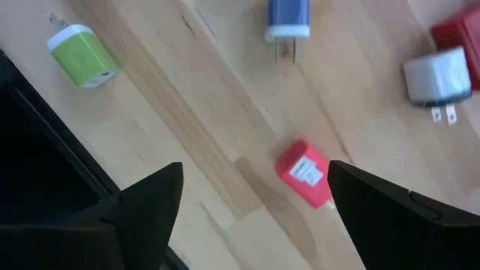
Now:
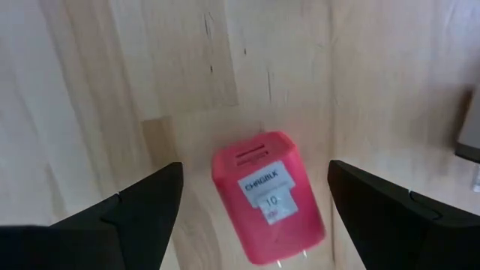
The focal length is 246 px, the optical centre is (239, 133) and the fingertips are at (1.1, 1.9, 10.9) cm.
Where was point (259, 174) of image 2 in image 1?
[297, 165]
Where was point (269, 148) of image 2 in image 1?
[298, 151]
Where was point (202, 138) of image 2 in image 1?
[265, 158]
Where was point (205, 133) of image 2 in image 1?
[265, 155]
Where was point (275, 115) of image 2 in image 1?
[296, 130]
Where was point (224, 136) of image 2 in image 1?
[275, 152]
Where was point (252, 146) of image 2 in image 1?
[290, 152]
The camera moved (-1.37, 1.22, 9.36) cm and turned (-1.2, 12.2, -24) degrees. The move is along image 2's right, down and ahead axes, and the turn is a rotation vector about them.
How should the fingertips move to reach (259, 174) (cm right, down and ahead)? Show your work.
Match in image 1: (297, 165)
Lens distortion: small
With the camera's turn undone = (297, 165) rotated by (1.2, -12.2, 24) degrees = (229, 169)
Disparity in x = 229 - 259 = -30 px
Pixels from centre = 229 - 239 = -10 px
Depth = (focal length * move right - pixels from centre * move ahead) / disparity = (246 * (-1.37) - (-10) * 9.36) / (-30) = (-337.02 - (-93.6)) / (-30) = -243.42 / (-30) = 8.1 cm
Right of the camera = (x - centre x) * depth / focal length = (259 - 239) * 8.1 / 246 = 0.7 cm
Down from the camera = (y - centre y) * depth / focal length = (174 - 133) * 8.1 / 246 = 1.3 cm
Offset = (right, down, depth) - fingertips = (0.7, 1.3, 8.1) - (1.1, 1.9, 10.9) = (-0.4, -0.6, -2.8) cm
Between the fingers? maybe
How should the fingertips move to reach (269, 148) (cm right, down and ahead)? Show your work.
Match in image 1: (298, 151)
Lens distortion: small
With the camera's turn undone = (298, 151) rotated by (1.2, -12.2, 24) degrees = (235, 157)
Disparity in x = 235 - 269 = -34 px
Pixels from centre = 235 - 239 = -4 px
Depth = (focal length * move right - pixels from centre * move ahead) / disparity = (246 * (-1.37) - (-4) * 9.36) / (-34) = (-337.02 - (-37.44)) / (-34) = -299.58 / (-34) = 8.8 cm
Right of the camera = (x - centre x) * depth / focal length = (269 - 239) * 8.8 / 246 = 1.1 cm
Down from the camera = (y - centre y) * depth / focal length = (148 - 133) * 8.8 / 246 = 0.5 cm
Offset = (right, down, depth) - fingertips = (1.1, 0.5, 8.8) - (1.1, 1.9, 10.9) = (0.0, -1.4, -2.1) cm
Between the fingers? no
